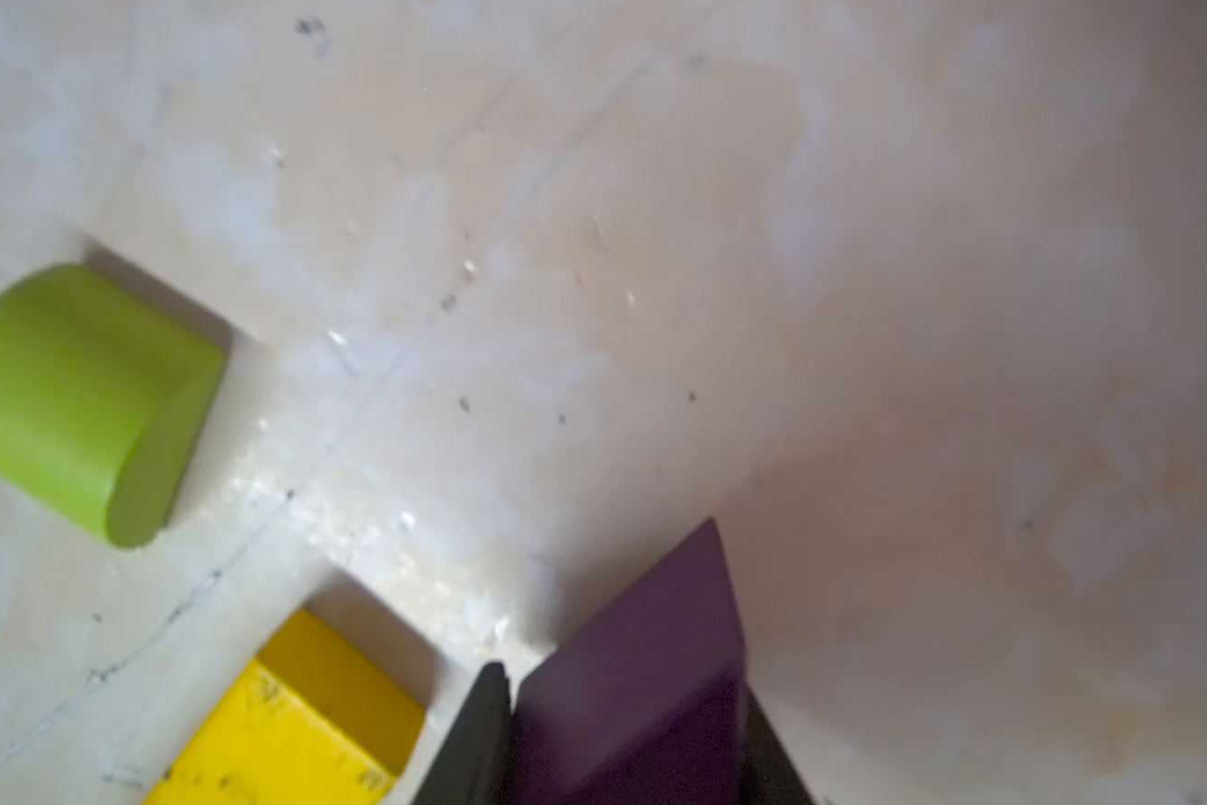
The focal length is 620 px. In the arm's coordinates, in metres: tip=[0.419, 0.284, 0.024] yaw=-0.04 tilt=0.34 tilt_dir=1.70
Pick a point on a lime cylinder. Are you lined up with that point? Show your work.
Lime cylinder: pixel (78, 384)
Spot straight below the gripper: (583, 713)
Gap right in the picture ≈ -0.075 m
Gap up in the picture ≈ 0.047 m
Picture right, in the arm's axes = (cos(yaw), sin(yaw)) = (cos(-0.04), sin(-0.04)) = (0.999, -0.040)
Picture up, in the arm's axes = (-sin(yaw), cos(yaw)) = (0.040, 0.999)
Move = gap right × picture right + gap up × picture up = -0.075 × (0.999, -0.040) + 0.047 × (0.040, 0.999) = (-0.073, 0.050) m
New position = tip + move = (0.419, 0.284) + (-0.073, 0.050) = (0.346, 0.334) m
Length of the move = √((-0.073)² + 0.050²) = 0.088 m
Lined up (within 0.02 m)? 0.088 ≥ 0.02, so no
